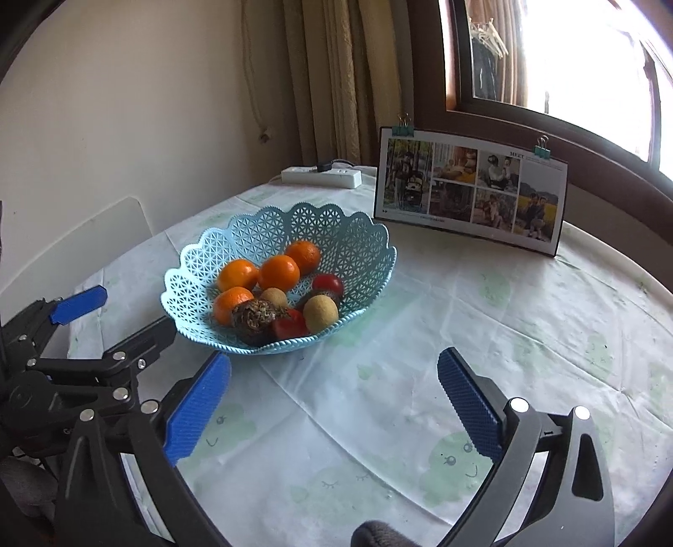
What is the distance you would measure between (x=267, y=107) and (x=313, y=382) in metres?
0.88

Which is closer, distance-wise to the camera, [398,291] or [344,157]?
[398,291]

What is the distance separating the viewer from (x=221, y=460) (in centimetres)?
13.1

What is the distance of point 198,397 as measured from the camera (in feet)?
0.25

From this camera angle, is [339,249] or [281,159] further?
[281,159]

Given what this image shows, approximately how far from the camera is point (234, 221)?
11.45 inches

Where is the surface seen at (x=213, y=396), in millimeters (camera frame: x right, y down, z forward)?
(-48, 47, 87)

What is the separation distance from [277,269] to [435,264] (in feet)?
0.58

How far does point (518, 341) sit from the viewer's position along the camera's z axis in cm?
18.7

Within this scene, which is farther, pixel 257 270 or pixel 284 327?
pixel 257 270

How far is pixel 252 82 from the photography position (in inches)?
25.28

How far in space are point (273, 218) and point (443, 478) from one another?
31.3 cm

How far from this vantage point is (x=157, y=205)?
0.63m

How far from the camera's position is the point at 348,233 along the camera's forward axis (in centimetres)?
28.4

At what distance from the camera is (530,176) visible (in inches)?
10.34

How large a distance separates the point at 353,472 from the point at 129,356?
142mm

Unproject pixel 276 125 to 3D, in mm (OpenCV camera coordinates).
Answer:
(-206, -535, 779)

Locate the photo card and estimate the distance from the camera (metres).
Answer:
(471,189), 0.310 metres
